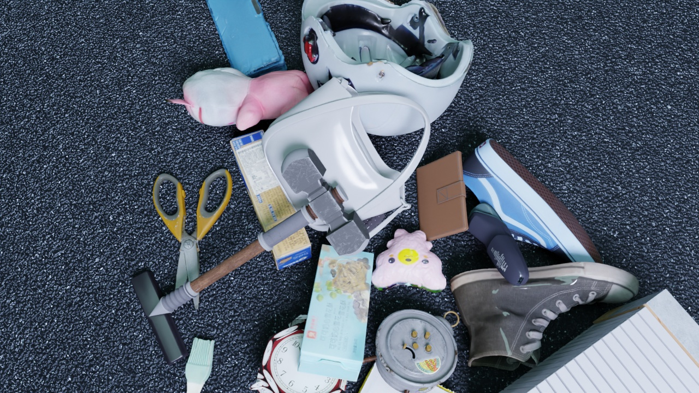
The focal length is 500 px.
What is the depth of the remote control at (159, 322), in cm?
70.1
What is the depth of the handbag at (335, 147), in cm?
67.2
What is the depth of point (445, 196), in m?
0.724
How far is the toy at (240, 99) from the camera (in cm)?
77.8
